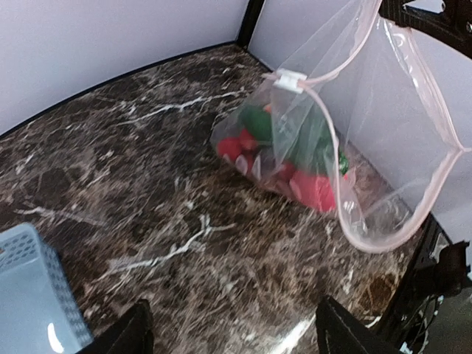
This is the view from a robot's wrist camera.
The approach-axis offset between the TCP and the basket at (41,321) is 0.076 metres.
Compared with the fingertips, the basket at (41,321) sits off to the side by 0.261 metres left.
